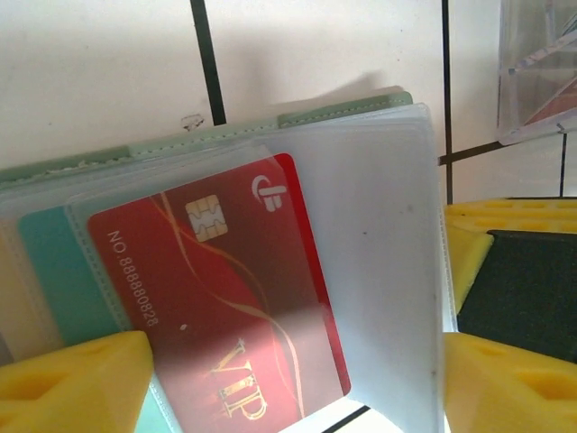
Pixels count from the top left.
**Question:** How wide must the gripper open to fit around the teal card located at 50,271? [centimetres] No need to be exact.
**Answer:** 1 cm

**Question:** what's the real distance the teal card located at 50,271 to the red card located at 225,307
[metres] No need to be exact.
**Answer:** 0.04 m

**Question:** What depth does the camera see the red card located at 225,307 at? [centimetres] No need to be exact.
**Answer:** 10 cm

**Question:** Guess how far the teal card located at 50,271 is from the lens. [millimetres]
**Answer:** 82 mm

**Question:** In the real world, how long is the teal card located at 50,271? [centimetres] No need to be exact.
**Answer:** 3 cm

